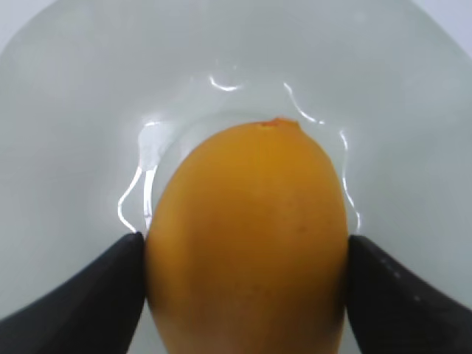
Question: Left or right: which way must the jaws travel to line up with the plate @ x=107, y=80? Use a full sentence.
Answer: To grasp the plate @ x=107, y=80, the jaws have to slide left.

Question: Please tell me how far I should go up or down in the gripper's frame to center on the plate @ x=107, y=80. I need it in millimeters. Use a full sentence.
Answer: The up/down offset of the plate @ x=107, y=80 from the tool axis, in gripper coordinates, is 53 millimeters up.

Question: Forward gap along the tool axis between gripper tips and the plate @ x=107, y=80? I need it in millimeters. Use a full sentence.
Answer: The forward distance from the fingertips along the tool axis to the plate @ x=107, y=80 is 59 millimeters.

